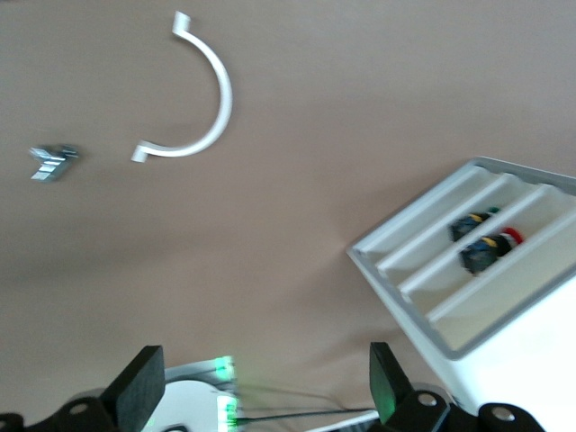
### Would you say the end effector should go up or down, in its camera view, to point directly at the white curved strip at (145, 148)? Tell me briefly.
Should be up.

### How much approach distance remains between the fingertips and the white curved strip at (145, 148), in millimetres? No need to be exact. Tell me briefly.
Roughly 315mm.

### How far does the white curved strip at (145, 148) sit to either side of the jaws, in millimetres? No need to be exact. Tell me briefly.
Looks like 186mm left.

